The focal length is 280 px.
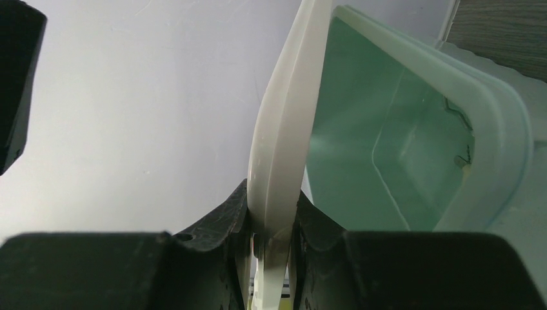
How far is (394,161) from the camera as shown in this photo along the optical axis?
0.397 meters

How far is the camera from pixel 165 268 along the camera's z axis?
0.124 feet

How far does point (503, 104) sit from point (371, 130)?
0.303 meters

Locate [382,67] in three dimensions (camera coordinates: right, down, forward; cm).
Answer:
(13.3, -10.9, 34.4)

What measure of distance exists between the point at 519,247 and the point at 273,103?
5.08 inches

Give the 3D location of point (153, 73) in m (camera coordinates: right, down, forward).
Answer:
(-0.183, -0.123, 0.416)

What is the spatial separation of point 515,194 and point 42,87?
1.806 ft

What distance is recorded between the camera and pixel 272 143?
0.090 meters

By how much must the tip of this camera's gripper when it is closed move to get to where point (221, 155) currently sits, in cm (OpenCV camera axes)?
(-9.0, -1.8, 33.5)

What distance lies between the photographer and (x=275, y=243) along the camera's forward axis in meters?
0.103

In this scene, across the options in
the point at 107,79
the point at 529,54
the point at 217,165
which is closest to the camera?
the point at 529,54

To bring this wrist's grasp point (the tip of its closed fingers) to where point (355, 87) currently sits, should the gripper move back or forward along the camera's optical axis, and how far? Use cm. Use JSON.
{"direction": "forward", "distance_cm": 20.8}

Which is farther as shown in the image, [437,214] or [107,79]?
[107,79]

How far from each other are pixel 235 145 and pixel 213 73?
0.123m

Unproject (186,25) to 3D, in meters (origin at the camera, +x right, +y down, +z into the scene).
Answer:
(-0.125, -0.183, 0.388)

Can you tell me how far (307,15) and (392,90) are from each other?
0.313m

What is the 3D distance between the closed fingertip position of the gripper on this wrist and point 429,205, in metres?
0.265

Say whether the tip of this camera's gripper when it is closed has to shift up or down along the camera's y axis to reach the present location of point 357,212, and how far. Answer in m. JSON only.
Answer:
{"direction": "down", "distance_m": 0.051}

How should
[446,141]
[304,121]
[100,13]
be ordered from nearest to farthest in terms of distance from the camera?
[304,121] → [446,141] → [100,13]

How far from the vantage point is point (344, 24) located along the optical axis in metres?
0.310

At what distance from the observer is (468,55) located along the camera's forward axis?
0.282 m

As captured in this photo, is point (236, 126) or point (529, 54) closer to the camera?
point (529, 54)

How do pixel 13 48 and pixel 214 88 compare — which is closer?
pixel 13 48

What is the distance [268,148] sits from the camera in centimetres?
9.2

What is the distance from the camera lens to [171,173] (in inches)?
19.57

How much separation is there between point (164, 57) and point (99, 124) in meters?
0.159

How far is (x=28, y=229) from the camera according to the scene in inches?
21.47
